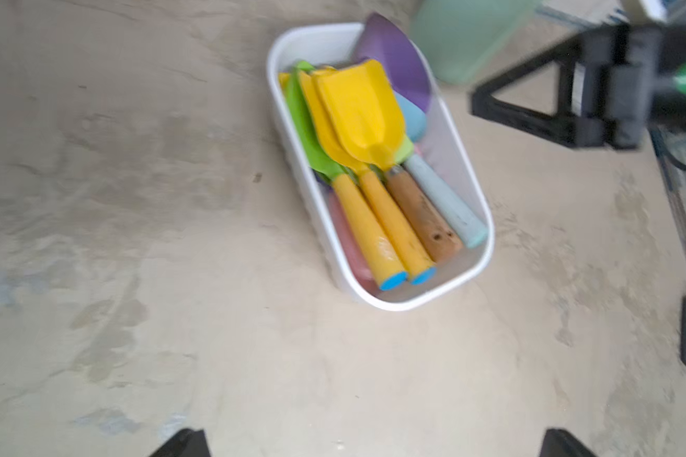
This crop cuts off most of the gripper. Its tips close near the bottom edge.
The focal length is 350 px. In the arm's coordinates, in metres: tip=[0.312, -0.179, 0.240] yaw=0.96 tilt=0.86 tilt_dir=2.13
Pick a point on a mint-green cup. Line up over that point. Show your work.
Mint-green cup: at (477, 14)
Spot straight below the gripper: (265, 391)
Error right in the picture ≈ 0.170 m
Error up in the picture ≈ 0.346 m
Picture right, in the arm's axes = (cos(yaw), sin(yaw)) = (cos(0.96), sin(0.96)) = (0.574, 0.819)
Picture up, in the arm's axes = (-sin(yaw), cos(yaw)) = (-0.819, 0.574)
Move = error right · picture right + error up · picture up = 0.170 · (0.574, 0.819) + 0.346 · (-0.819, 0.574) = (-0.186, 0.338) m
Goal = tip + move = (0.312, -0.179) + (-0.186, 0.338) = (0.126, 0.159) m
Length of the move = √((-0.186)² + 0.338²) = 0.386 m
Already lined up (within 0.02 m)? 0.386 ≥ 0.02, so no
